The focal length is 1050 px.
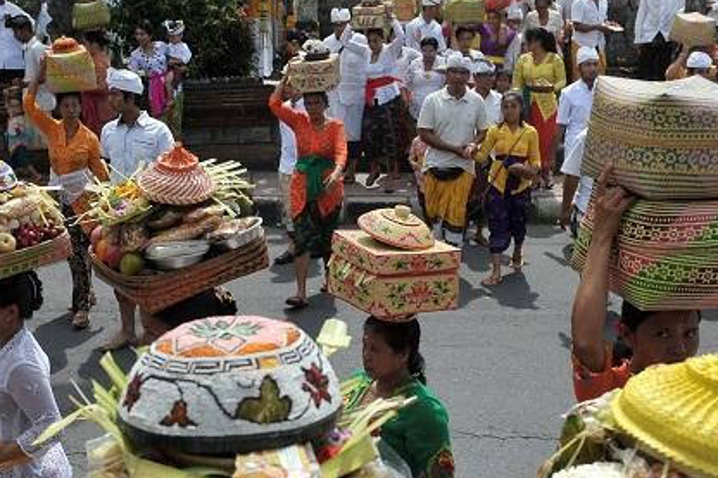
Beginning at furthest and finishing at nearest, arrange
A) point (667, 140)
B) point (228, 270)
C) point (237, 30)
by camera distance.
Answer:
point (237, 30) → point (228, 270) → point (667, 140)

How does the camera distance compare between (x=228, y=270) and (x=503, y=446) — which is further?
(x=503, y=446)

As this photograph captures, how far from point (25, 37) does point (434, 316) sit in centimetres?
769

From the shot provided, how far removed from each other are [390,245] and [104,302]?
223 inches

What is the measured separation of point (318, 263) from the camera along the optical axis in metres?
9.79

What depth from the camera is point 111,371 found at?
93.4 inches

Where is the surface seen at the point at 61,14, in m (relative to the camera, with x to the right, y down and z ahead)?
(-4.84, -3.64, 16.90)

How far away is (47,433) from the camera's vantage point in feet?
7.89

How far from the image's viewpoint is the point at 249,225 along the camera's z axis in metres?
4.14

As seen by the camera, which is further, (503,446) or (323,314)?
(323,314)

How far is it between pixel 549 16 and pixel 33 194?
11.8 meters

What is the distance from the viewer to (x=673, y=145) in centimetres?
289

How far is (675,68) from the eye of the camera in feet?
35.9

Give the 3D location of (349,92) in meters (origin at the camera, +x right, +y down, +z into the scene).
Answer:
(-0.12, -1.67, 12.16)

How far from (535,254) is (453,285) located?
22.8ft

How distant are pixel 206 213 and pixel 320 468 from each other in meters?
2.21

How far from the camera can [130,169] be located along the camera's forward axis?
7670mm

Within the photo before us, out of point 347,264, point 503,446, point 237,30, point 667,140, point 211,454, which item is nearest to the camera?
point 211,454

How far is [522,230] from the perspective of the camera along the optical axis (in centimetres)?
943

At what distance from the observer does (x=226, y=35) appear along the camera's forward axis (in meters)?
14.3

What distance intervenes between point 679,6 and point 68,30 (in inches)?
370

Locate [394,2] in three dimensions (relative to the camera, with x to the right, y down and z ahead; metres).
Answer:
(0.46, -3.20, 14.60)

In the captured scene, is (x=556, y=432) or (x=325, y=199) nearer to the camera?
(x=556, y=432)
